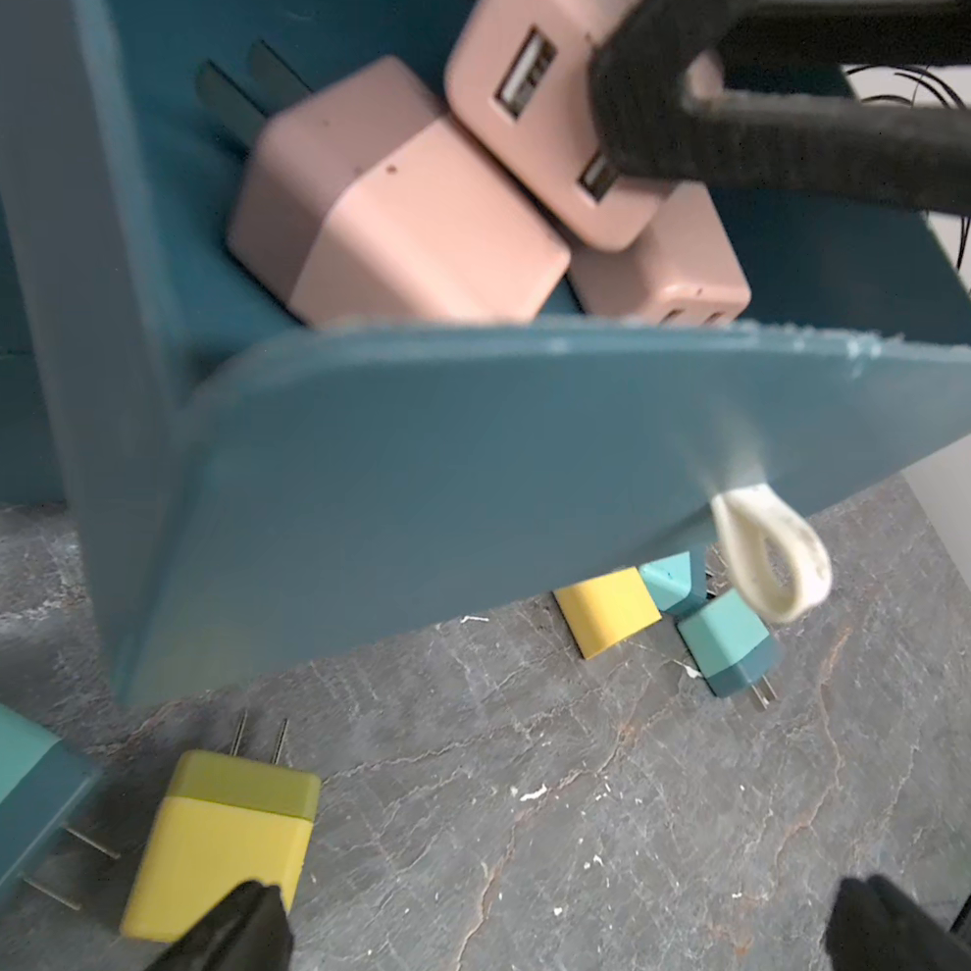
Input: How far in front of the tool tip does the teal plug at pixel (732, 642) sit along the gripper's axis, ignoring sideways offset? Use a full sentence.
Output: Counting only the direction the gripper points, the teal plug at pixel (732, 642) is ahead of the jaw tips by 22.6 centimeters.
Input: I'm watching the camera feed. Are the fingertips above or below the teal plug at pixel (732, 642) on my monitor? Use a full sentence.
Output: The fingertips appear below the teal plug at pixel (732, 642) in the photo.
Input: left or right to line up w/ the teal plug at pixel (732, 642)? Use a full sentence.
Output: The teal plug at pixel (732, 642) is positioned to the gripper's right.
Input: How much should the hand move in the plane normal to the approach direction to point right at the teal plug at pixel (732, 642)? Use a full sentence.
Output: The alignment correction needed for the teal plug at pixel (732, 642) in the tool frame is 9.3 centimeters to the right and 11.9 centimeters down.
